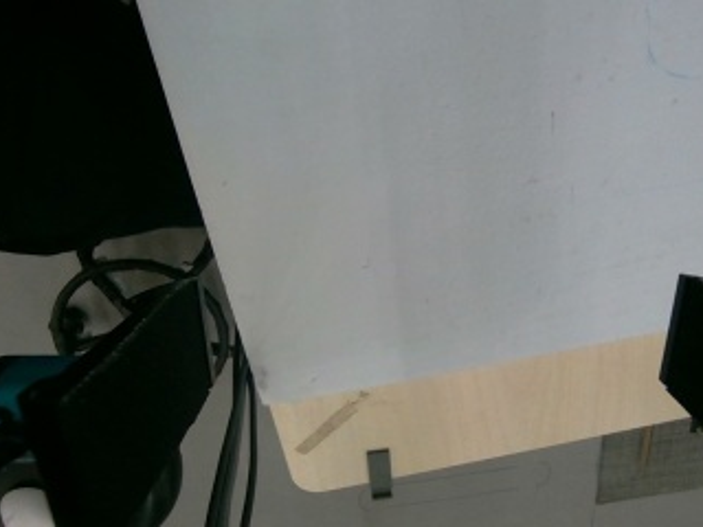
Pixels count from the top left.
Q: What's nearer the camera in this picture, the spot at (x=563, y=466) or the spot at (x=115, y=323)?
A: The spot at (x=115, y=323).
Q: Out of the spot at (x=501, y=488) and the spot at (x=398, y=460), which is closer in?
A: The spot at (x=398, y=460).
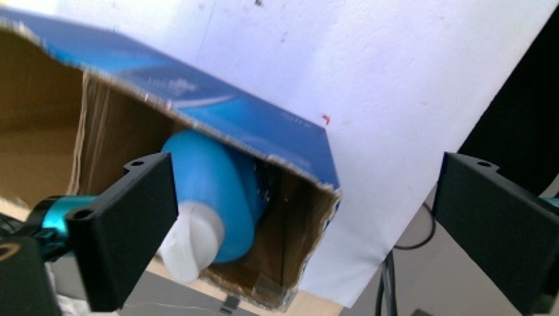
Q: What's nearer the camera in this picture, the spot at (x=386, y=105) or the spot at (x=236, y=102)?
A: The spot at (x=236, y=102).
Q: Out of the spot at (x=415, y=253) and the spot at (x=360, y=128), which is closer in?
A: The spot at (x=360, y=128).
